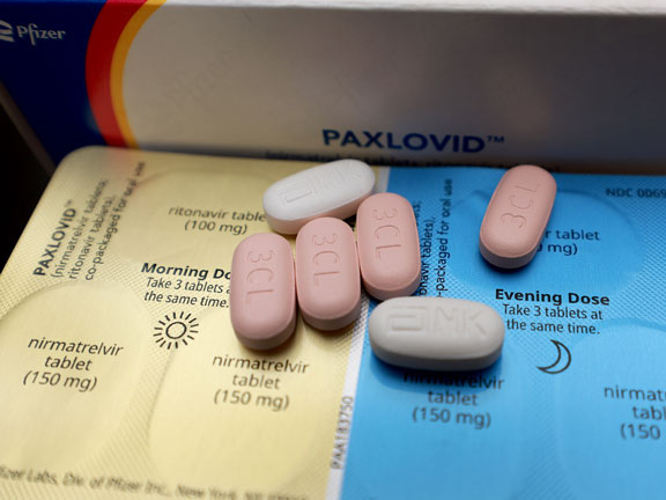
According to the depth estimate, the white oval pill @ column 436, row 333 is eleven centimetres from the camera.
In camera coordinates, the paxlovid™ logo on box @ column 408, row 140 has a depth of fourteen centimetres.
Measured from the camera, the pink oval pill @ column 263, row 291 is twelve centimetres away.
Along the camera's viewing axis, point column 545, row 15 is twelve centimetres out.
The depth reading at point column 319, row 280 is twelve centimetres.
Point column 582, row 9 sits twelve centimetres from the camera.
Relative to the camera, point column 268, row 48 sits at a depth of thirteen centimetres.
